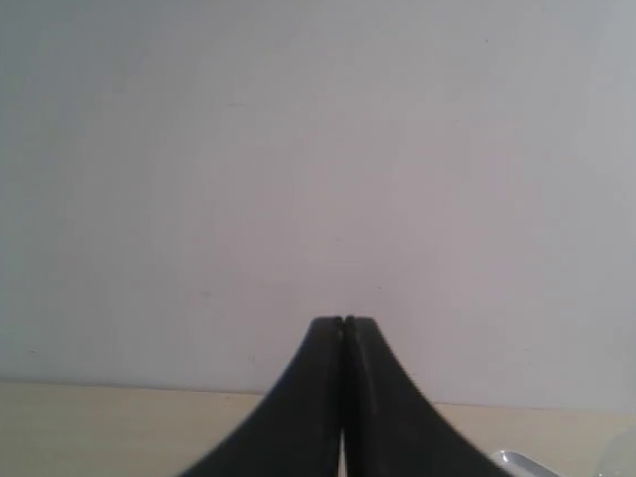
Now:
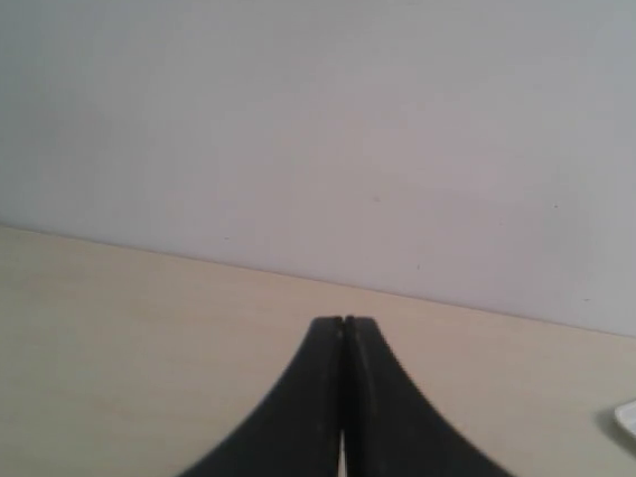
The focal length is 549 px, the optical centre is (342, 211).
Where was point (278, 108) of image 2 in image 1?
[96, 204]
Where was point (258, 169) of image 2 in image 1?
[73, 270]
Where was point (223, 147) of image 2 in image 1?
[30, 249]
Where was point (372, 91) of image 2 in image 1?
[199, 185]
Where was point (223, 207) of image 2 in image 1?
[31, 316]
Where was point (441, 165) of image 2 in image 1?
[274, 254]
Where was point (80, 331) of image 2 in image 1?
out of view
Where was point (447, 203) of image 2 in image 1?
[282, 291]
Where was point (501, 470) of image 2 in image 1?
on the gripper
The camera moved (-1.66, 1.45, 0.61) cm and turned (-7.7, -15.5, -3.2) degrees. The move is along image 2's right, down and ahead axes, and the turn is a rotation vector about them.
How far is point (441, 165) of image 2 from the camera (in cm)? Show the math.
Same point in image 1: (274, 254)
Lens distortion: small
Without the rotation = (274, 254) rotated by (7.7, 15.5, 3.2) degrees = (423, 180)
Parallax in x = 423 − 441 = -18 px
Pixels from centre = 423 − 342 = 81 px
Depth = (focal length × move right − pixels from centre × move ahead) ÷ parallax = (549 × (-1.66) − 81 × 0.61) ÷ (-18) = (-911.34 − 49.41) ÷ (-18) = -960.75 ÷ (-18) = 53.4 cm
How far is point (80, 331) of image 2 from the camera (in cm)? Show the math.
Same point in image 1: out of view, so can't triangulate
Depth ≈ 44.5 cm
